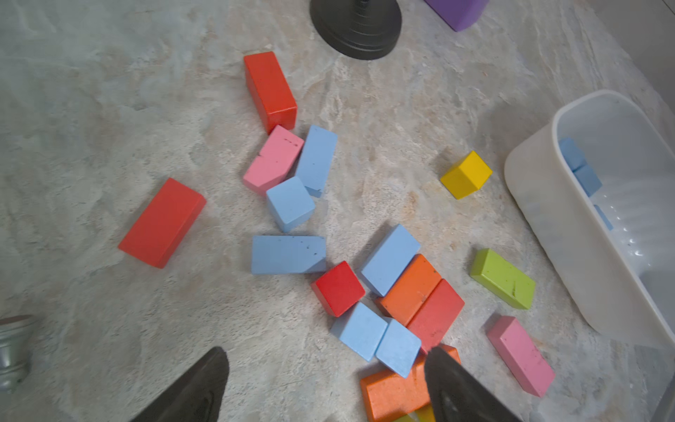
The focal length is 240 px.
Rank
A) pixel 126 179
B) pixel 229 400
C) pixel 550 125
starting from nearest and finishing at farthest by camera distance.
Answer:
pixel 229 400, pixel 126 179, pixel 550 125

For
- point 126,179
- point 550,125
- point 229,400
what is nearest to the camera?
point 229,400

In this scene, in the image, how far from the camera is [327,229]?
0.700 ft

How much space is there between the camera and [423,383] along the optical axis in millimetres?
186

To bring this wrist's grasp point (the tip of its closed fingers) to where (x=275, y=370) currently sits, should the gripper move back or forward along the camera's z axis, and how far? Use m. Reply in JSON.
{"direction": "forward", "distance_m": 0.083}

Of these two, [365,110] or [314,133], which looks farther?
[365,110]

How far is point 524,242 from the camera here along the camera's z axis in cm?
26.1

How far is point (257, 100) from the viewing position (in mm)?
208

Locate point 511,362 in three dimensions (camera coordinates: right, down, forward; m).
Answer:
(0.168, 0.121, 0.215)

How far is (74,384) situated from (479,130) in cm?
42.3

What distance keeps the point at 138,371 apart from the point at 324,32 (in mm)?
332

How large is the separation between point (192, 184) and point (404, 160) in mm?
205

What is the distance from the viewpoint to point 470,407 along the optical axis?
0.06 m

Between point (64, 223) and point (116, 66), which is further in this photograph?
point (116, 66)

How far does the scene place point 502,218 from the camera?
262mm

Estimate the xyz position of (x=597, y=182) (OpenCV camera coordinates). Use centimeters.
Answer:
(30.3, -4.1, 26.5)

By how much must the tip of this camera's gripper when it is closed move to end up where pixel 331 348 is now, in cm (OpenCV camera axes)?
(0.3, 4.6, 9.5)

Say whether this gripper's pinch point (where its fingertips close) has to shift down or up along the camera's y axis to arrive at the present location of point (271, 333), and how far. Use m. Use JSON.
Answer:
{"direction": "down", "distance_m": 0.031}

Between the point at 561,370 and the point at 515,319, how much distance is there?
0.08m

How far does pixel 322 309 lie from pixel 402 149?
174 mm

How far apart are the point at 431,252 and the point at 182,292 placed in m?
0.22

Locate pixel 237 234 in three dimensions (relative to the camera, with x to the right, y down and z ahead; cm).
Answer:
(-7.5, 1.0, 19.5)

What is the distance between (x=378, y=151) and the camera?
24.6 centimetres

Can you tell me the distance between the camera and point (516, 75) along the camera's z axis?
32.7cm

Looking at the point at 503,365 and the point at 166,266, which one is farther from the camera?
the point at 503,365

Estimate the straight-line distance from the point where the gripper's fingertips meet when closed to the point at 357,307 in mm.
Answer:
83

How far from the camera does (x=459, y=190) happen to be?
0.24 meters
